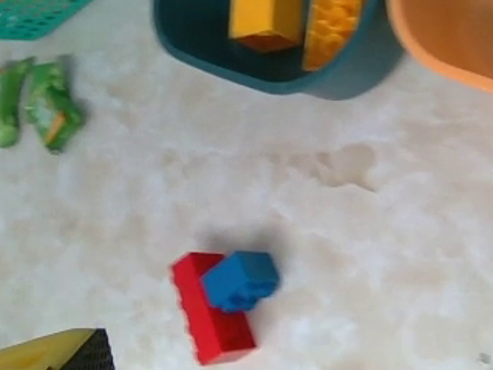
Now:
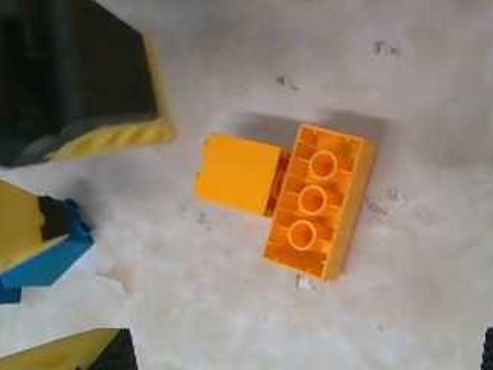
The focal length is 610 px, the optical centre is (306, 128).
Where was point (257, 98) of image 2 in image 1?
out of view
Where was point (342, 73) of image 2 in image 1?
out of view
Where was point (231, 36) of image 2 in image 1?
[427, 290]
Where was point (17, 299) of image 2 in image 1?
out of view
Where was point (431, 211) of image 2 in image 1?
out of view
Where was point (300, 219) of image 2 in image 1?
out of view
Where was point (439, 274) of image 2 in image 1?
out of view
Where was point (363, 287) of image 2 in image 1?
out of view
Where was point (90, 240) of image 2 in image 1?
out of view
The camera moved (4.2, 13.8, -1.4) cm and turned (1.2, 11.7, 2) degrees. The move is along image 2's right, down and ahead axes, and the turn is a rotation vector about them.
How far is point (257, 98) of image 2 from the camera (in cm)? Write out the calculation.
Same point in image 1: out of view, so can't triangulate
Estimated depth ≈ 31.6 cm
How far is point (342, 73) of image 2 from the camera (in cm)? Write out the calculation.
Same point in image 1: out of view, so can't triangulate
Estimated depth ≈ 29.9 cm
